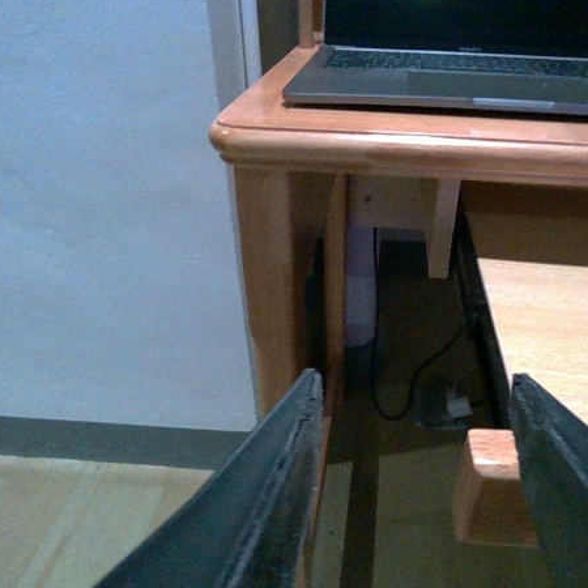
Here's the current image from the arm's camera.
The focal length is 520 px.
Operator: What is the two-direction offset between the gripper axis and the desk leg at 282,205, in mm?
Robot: Left 64mm, down 59mm.
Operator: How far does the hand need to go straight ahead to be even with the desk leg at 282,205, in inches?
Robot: 9.6in.
